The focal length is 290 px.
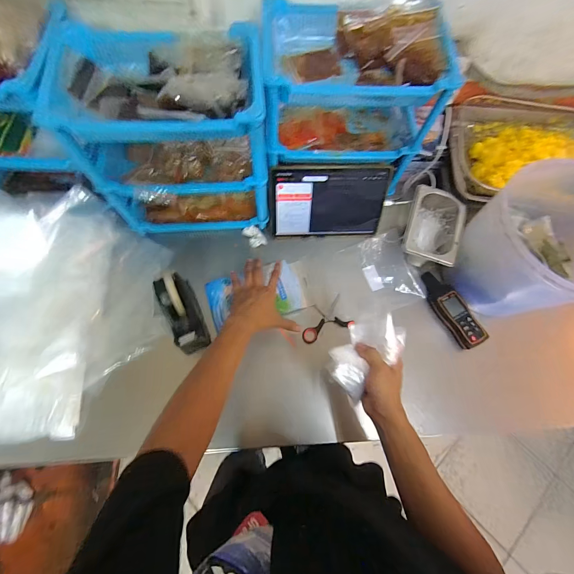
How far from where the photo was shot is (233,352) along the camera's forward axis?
0.45 meters

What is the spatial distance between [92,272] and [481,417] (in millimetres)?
1548

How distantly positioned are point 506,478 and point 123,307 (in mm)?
1640

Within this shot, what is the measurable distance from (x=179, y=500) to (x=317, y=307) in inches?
16.94

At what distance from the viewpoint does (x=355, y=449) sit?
0.82 metres

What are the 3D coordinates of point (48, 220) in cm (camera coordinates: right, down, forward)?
(-48.3, -13.4, 59.3)

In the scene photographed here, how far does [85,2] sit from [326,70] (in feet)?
1.32

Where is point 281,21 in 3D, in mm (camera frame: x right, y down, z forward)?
(-10, -469, 518)

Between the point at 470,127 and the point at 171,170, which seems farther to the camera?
the point at 470,127

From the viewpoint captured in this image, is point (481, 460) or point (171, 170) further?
point (481, 460)

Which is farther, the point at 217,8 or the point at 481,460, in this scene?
the point at 481,460

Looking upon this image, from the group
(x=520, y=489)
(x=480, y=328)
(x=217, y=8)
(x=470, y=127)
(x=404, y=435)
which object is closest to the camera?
(x=404, y=435)

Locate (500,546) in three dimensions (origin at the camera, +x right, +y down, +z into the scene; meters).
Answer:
(0.877, 1.068, 1.206)

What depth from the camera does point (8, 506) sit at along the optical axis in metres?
1.04

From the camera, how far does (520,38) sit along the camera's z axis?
0.60 metres

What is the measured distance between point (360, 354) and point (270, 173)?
0.39 metres

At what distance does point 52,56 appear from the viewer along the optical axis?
0.43 m

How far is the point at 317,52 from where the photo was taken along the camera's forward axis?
1.731 ft

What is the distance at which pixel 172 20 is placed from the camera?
49.5cm

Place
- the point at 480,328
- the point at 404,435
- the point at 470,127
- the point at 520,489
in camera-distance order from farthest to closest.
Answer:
the point at 520,489
the point at 470,127
the point at 480,328
the point at 404,435

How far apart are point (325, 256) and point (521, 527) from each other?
1.47m

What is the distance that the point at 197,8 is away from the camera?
0.48 metres

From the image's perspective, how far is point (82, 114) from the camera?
44.5 centimetres
